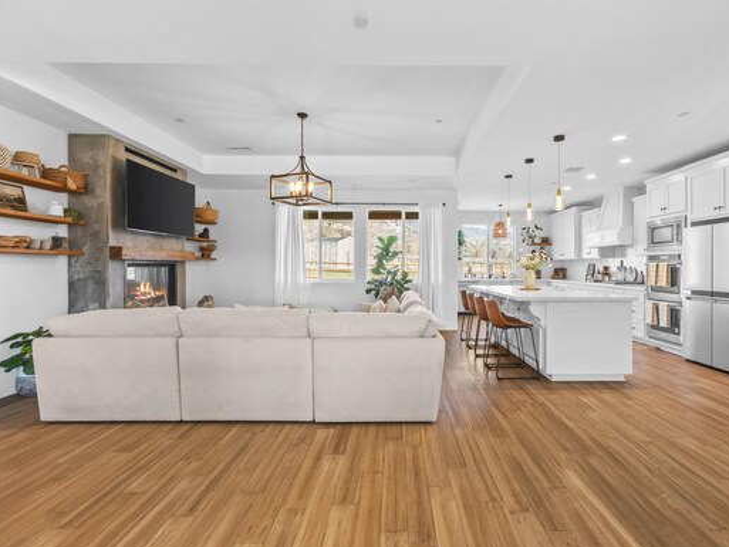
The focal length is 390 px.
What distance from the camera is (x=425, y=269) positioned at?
714cm

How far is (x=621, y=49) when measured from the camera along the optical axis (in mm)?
2279

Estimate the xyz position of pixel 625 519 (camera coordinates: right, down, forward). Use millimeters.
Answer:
(1196, 1121, 1719)

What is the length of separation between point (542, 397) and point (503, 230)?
126 inches

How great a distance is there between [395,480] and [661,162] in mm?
5276

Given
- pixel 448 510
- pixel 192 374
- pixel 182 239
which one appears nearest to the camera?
pixel 448 510

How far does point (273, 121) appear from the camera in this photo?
4593 millimetres

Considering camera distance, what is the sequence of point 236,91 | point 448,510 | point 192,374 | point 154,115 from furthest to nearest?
point 154,115
point 236,91
point 192,374
point 448,510

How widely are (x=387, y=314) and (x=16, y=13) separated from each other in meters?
2.79

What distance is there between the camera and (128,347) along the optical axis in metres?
3.00

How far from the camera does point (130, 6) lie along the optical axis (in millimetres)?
2185

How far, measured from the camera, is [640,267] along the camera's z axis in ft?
20.6

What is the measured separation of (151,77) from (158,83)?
0.12 metres

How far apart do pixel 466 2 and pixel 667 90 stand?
6.53 ft

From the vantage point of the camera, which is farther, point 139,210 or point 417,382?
point 139,210

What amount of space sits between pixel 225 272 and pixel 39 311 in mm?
3297

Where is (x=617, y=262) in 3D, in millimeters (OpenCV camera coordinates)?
(4719, -212, 6955)

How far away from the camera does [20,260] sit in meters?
3.92

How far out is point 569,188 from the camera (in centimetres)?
642

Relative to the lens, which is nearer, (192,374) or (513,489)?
(513,489)

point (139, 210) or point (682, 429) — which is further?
point (139, 210)

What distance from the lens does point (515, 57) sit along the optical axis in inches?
95.2

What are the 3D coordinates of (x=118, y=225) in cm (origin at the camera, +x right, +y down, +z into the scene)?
(-267, -53, 456)
